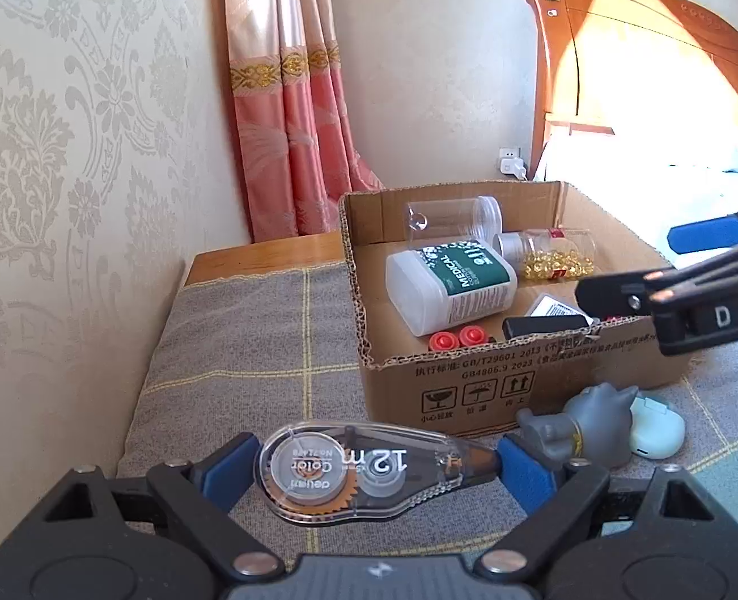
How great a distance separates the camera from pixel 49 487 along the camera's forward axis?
6.64 inches

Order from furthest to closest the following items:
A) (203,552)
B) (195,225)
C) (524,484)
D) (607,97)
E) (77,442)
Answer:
(607,97), (195,225), (77,442), (524,484), (203,552)

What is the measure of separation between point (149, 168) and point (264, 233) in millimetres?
527

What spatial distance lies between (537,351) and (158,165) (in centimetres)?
42.0

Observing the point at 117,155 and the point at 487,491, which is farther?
the point at 117,155

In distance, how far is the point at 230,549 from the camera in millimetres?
58

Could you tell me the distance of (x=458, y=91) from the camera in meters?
1.312

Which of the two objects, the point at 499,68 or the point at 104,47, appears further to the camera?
the point at 499,68

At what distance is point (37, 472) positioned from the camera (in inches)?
6.42

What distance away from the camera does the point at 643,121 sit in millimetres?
1140

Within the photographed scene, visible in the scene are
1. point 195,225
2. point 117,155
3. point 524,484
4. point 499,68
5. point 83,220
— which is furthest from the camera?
point 499,68

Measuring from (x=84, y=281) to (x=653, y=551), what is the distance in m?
0.328

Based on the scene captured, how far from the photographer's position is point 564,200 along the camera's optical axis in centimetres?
42.6

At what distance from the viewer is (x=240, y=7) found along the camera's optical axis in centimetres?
62.6

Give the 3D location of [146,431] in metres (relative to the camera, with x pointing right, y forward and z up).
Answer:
(-0.162, 0.265, -0.092)

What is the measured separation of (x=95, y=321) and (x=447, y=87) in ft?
4.446

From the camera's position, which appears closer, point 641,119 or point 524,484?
point 524,484

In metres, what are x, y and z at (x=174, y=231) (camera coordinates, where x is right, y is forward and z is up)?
(-0.226, 0.452, 0.083)

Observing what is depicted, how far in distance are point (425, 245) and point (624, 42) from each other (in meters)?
1.376

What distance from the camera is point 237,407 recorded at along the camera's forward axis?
0.280m

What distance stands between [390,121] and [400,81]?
14.4cm

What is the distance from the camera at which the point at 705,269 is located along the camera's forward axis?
4.04 inches

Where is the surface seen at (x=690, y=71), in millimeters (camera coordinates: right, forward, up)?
(1235, 1110, 939)
